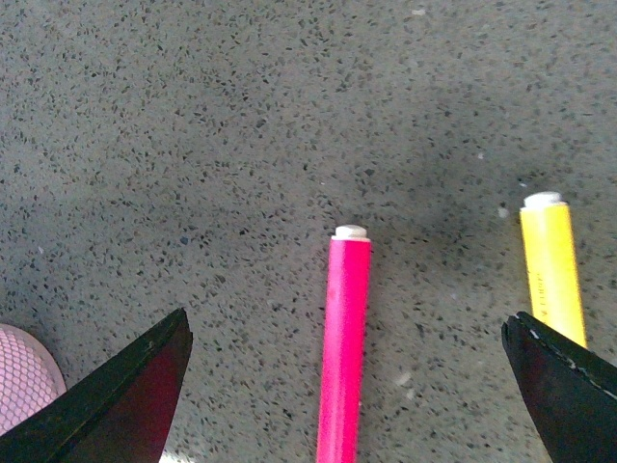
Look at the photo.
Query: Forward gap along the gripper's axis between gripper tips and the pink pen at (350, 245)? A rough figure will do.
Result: 0.05 metres
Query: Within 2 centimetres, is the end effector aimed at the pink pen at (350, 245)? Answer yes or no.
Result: yes
